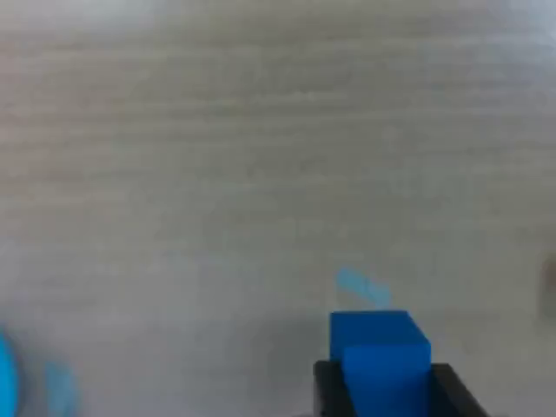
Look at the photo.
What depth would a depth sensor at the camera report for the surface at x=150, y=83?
Depth: 18.3 centimetres.
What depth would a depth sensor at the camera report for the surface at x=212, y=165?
Depth: 19.2 centimetres.
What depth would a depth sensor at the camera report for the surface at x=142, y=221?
Depth: 19.7 centimetres.
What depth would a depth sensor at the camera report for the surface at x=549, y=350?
Depth: 21.7 centimetres.
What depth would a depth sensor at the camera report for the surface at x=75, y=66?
Depth: 18.1 centimetres.
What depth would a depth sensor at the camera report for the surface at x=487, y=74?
Depth: 18.6 centimetres.
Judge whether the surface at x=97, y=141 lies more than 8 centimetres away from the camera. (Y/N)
Y
